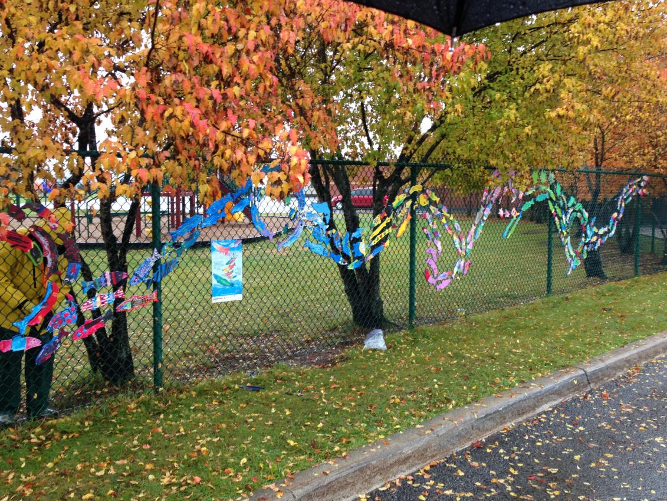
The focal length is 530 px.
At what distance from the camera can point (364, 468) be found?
11.5 feet

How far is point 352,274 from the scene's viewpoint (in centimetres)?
684

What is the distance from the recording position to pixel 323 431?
3.98 meters

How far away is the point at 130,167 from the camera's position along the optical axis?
125 inches

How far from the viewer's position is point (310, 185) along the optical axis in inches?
247

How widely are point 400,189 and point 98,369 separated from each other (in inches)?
164

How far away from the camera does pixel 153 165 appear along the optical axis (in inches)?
137

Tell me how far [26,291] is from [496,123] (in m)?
5.10

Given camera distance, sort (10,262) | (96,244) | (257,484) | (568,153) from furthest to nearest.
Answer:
(568,153) > (96,244) > (10,262) > (257,484)

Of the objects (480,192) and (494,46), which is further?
(480,192)

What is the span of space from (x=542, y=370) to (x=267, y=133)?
365 cm

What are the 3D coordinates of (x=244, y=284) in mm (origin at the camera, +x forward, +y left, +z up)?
(10249, 1714, -646)

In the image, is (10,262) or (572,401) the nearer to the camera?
(10,262)

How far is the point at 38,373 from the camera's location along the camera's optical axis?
4.07 meters

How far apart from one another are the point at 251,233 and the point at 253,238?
0.19m

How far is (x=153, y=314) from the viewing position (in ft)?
15.1

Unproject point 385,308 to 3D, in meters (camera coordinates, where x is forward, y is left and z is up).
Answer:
(8.60, -0.84, -0.93)

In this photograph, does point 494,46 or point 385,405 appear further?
point 494,46

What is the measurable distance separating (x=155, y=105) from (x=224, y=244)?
1915mm

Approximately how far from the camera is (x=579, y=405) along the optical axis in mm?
5030

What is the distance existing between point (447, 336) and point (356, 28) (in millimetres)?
3764

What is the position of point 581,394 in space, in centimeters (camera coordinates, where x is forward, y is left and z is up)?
(531, -246, -143)

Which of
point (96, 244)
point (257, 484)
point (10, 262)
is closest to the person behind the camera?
point (257, 484)
